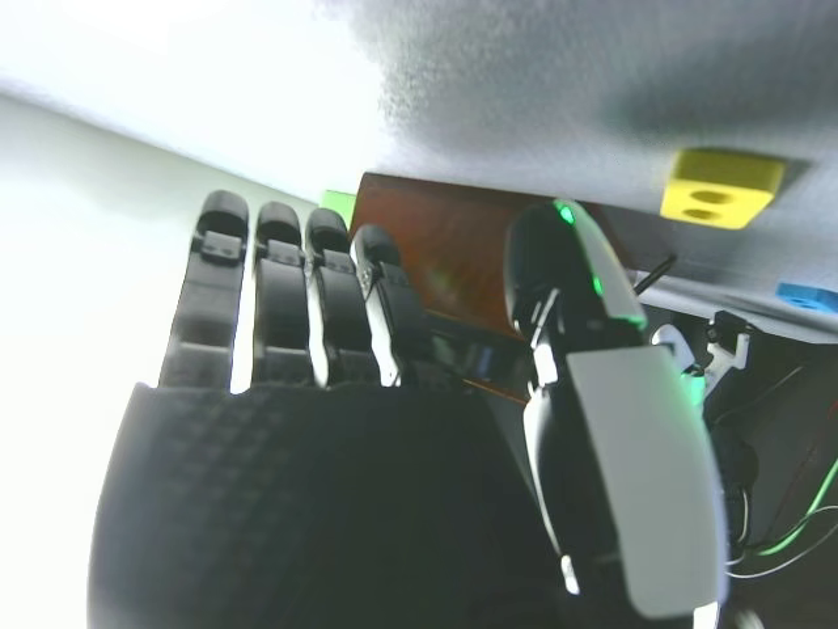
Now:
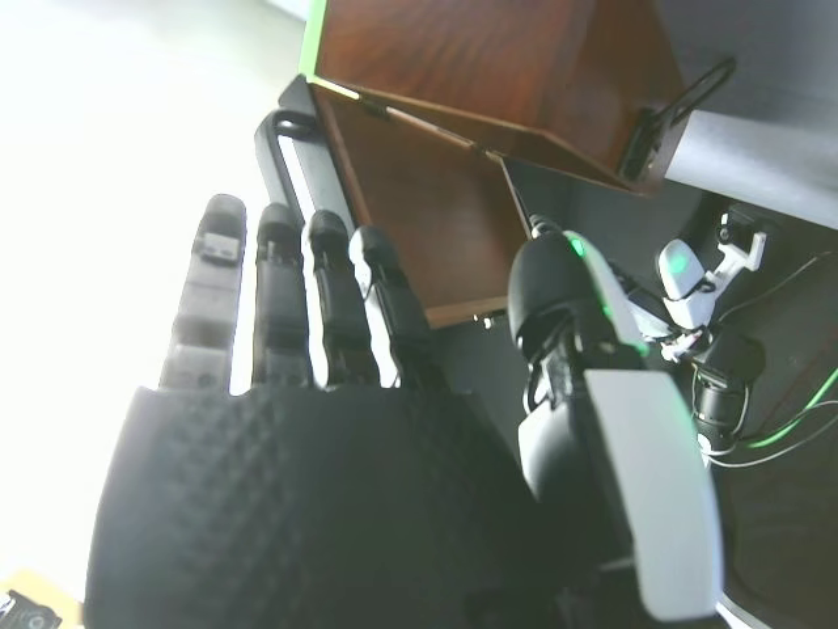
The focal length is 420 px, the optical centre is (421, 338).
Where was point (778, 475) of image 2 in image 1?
[793, 586]
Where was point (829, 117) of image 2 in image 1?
[758, 285]
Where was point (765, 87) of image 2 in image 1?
[701, 267]
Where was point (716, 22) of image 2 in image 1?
[651, 237]
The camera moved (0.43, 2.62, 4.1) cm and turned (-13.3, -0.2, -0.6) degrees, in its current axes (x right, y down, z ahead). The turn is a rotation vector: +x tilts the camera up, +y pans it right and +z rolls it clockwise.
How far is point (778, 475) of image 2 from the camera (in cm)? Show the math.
Match in image 1: (793, 586)
Lens distortion: too large to triangulate
Depth by eye ≈ 68.0 cm
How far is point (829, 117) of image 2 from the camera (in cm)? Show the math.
Match in image 1: (758, 285)
Lens distortion: too large to triangulate
Depth by eye ≈ 20.1 cm
